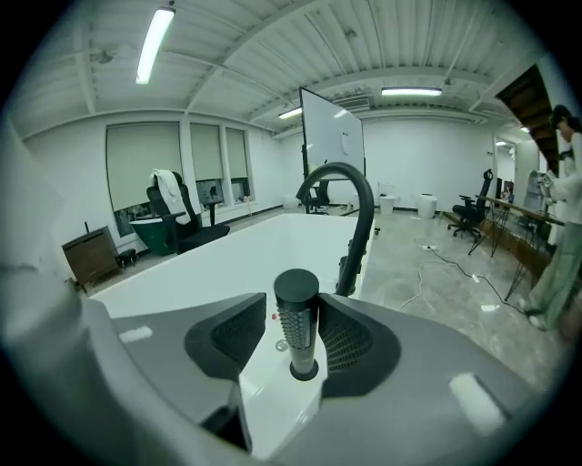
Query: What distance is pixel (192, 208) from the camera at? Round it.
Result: 139 cm
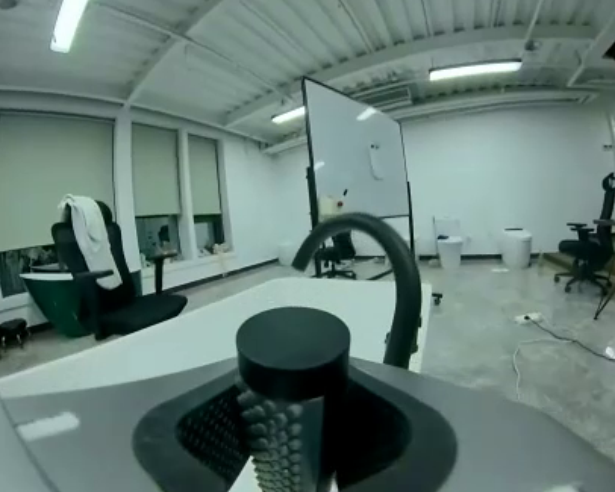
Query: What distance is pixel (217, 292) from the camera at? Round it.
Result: 302 cm
